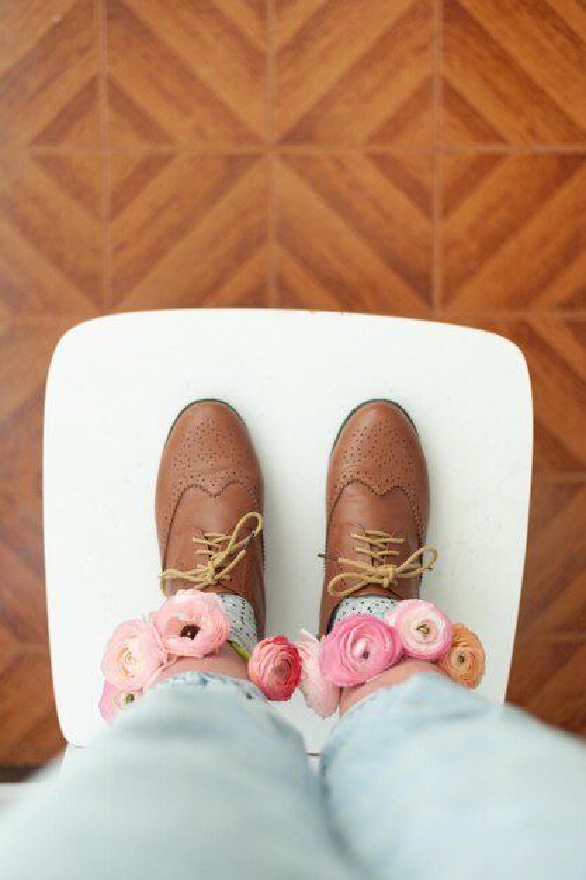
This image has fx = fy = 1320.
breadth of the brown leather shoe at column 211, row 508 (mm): 89
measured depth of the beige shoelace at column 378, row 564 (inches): 44.4
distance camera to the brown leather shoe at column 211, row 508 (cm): 115.2
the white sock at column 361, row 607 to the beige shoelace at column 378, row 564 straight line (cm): 5.5
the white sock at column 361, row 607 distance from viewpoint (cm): 108.5
